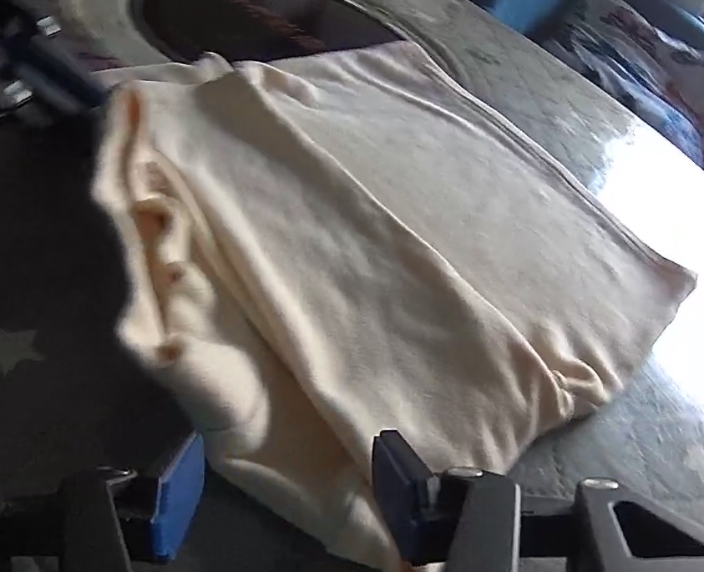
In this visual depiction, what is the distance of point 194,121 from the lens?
281mm

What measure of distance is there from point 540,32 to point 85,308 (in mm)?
1891

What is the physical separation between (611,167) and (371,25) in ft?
0.780

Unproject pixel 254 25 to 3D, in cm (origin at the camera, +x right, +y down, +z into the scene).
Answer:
(-7.0, -19.5, 43.2)

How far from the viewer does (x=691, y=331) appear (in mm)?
356

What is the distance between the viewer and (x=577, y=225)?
1.226 ft

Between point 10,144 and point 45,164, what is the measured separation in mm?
23

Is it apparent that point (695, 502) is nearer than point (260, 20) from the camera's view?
Yes

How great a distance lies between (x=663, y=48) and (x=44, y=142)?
1.943 m

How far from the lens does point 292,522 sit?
0.596 ft

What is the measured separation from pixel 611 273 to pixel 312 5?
33.5cm

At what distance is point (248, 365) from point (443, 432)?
0.235ft

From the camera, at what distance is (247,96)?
0.964 feet

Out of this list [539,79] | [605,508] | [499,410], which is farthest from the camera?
[539,79]

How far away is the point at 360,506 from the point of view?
0.174 m

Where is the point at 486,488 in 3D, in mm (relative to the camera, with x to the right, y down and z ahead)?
(21, 31, 91)

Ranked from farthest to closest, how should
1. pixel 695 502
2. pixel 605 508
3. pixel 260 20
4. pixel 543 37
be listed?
pixel 543 37 > pixel 260 20 > pixel 695 502 > pixel 605 508

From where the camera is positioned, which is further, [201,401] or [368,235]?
[368,235]

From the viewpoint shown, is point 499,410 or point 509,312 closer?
point 499,410

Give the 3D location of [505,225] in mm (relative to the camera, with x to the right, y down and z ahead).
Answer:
(86, -34, 338)

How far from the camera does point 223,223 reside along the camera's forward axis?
0.760 ft

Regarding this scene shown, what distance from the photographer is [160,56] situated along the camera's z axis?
0.353 metres

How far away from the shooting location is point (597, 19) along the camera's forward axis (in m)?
1.749
